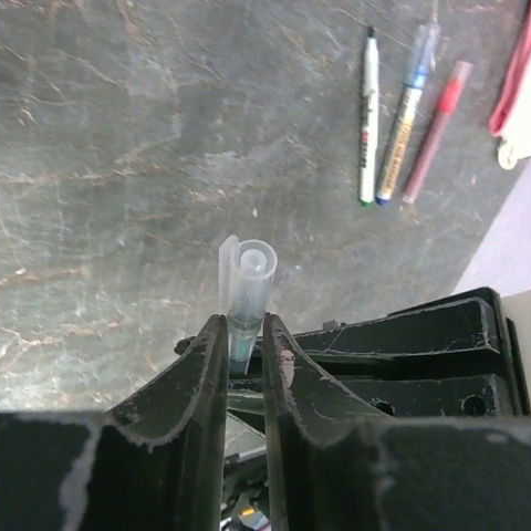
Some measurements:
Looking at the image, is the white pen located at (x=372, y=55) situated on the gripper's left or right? right
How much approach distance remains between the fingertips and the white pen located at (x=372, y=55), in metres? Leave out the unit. 0.207
